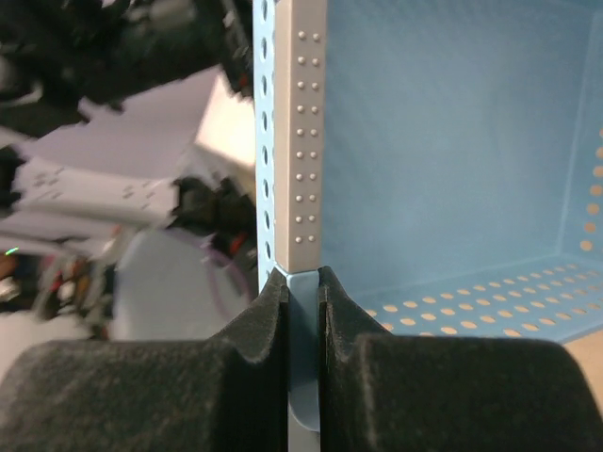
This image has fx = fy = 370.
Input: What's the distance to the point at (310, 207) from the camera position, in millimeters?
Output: About 112 mm from the camera.
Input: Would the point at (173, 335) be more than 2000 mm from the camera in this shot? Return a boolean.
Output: False
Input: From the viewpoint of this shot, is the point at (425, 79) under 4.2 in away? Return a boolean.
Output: False
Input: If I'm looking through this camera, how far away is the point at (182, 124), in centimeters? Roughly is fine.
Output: Approximately 82 cm.
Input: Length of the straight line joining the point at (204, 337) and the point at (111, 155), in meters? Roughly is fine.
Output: ~0.44 m
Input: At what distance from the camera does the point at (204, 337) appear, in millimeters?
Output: Depth: 716 mm.
